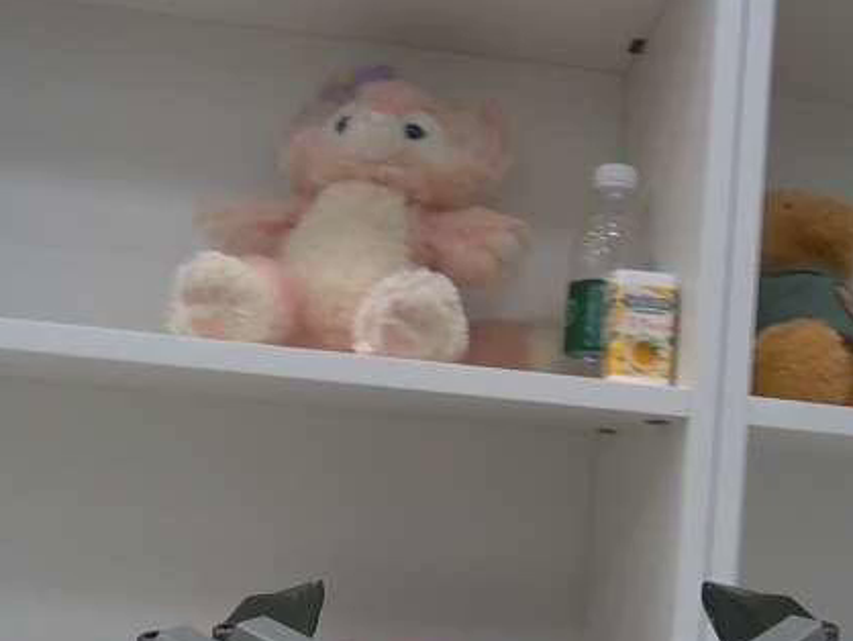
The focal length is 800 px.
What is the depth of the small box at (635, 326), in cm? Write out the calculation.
True size ≈ 4.7 cm
Edges: (604, 325), (675, 329)
Apparent size = √((675 − 604)² + (329 − 325)²) = 71 px
Distance = focal length × true size / apparent size = 800 × 4.7 / 71 = 53.0 cm
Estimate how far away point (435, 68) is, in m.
0.736
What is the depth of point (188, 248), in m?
0.707
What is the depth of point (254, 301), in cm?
51.3
